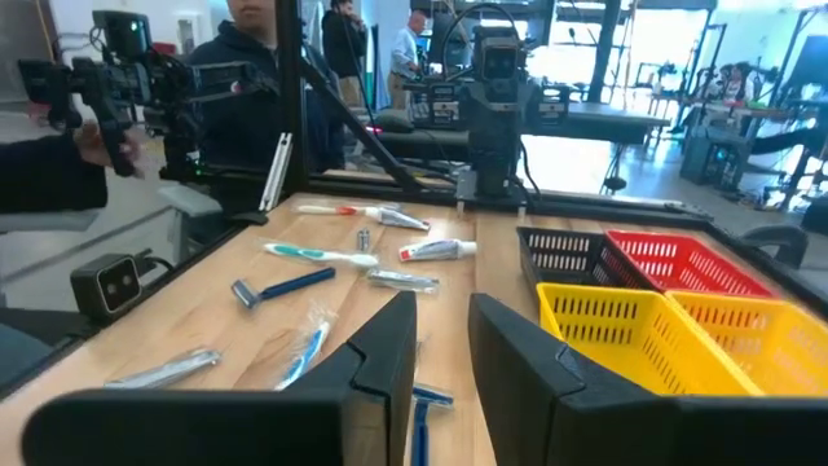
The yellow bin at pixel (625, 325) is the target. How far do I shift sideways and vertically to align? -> Right: 18.2cm / down: 15.3cm.
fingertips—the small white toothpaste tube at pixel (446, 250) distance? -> 43.7cm.
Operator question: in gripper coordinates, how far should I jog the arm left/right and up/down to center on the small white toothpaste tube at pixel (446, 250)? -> Right: 3.5cm / down: 15.4cm.
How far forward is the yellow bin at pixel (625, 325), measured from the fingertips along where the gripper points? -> 22.8cm.
